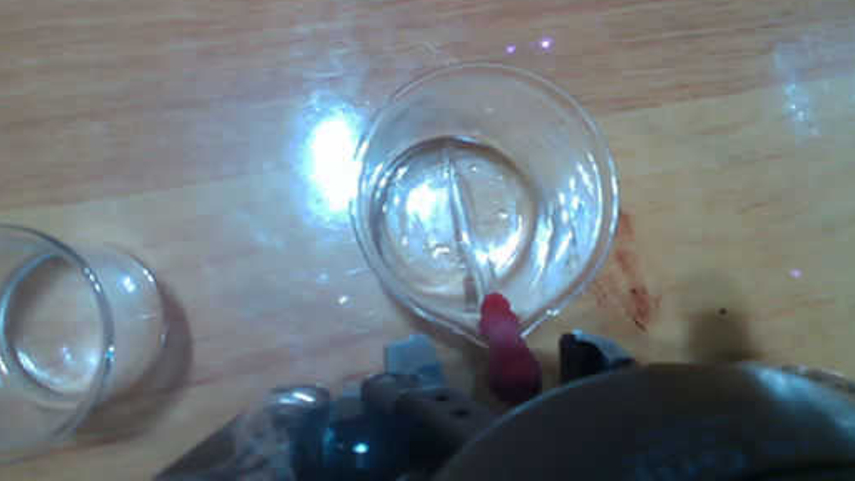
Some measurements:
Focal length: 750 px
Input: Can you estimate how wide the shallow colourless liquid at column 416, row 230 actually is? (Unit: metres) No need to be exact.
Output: 0.08 metres.
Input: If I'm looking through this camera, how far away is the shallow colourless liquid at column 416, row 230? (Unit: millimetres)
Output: 321 millimetres.
